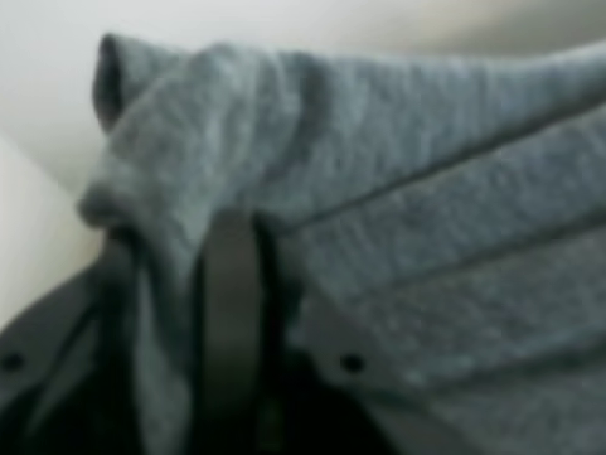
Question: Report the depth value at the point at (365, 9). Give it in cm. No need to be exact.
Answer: 62cm

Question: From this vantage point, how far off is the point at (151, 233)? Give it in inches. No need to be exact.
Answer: 4in

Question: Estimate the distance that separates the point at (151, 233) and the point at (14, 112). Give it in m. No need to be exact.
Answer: 0.63m

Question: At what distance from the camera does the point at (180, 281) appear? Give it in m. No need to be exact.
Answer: 0.10m

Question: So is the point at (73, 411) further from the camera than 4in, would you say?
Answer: no

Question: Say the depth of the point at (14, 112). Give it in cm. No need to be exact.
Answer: 67cm

